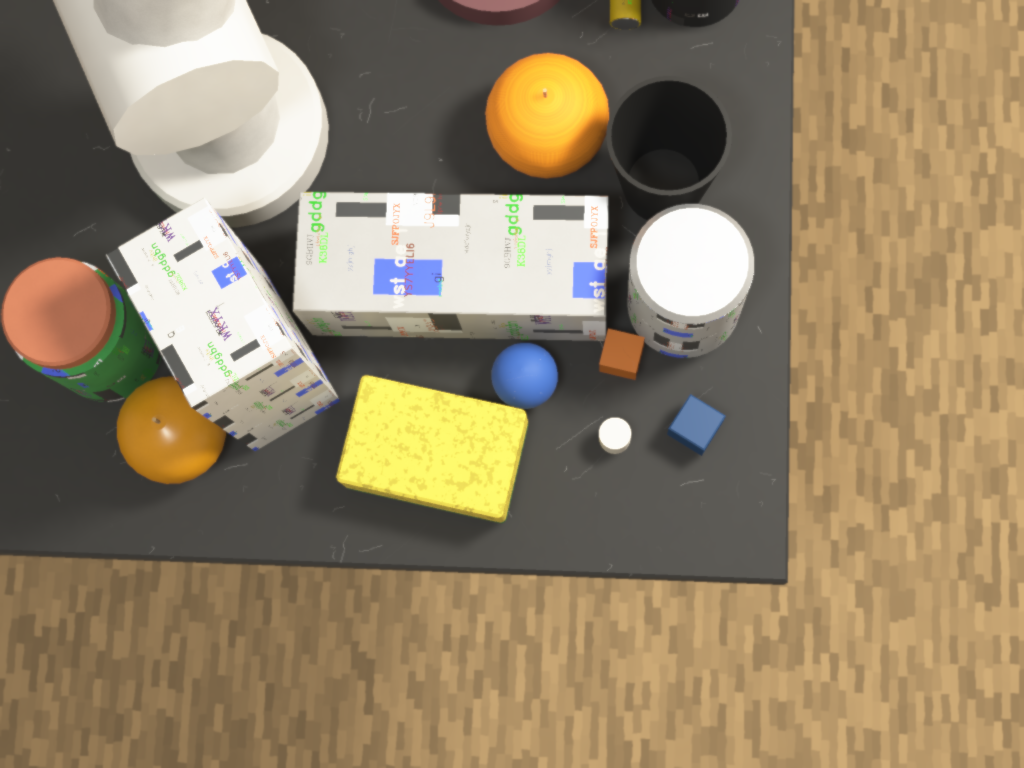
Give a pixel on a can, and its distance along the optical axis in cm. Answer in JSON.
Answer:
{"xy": [688, 279], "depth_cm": 97.5}

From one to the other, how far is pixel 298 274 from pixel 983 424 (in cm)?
110.2

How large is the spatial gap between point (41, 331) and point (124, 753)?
101.1 centimetres

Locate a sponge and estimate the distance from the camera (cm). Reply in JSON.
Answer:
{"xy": [433, 449], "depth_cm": 103.6}

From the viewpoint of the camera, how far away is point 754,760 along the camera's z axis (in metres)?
1.83

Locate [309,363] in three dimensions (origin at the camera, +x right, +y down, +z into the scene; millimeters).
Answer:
(-122, -12, 993)

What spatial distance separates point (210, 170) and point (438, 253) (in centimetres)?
17.1

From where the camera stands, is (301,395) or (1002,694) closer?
(301,395)

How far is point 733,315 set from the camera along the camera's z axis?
99.9 centimetres

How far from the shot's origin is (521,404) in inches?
41.33

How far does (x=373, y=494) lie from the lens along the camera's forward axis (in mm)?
1071

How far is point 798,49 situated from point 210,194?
109.1cm

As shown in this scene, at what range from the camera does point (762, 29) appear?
1117 mm

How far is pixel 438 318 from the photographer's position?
1.03 meters

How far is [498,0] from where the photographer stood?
3.628ft

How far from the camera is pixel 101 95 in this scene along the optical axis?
2.981 feet

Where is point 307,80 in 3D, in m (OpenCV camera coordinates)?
(-0.136, -0.202, 1.092)

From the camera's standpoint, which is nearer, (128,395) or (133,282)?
(133,282)

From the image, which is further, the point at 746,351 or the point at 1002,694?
the point at 1002,694
